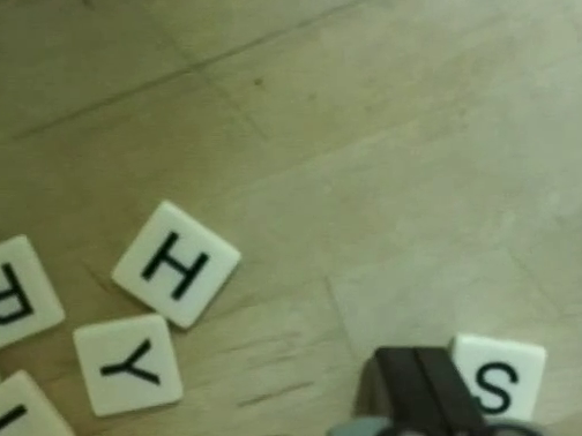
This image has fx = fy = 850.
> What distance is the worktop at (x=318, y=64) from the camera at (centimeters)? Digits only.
15.8
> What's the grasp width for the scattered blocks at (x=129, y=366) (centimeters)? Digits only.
1.9
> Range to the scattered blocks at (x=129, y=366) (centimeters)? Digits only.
16.8
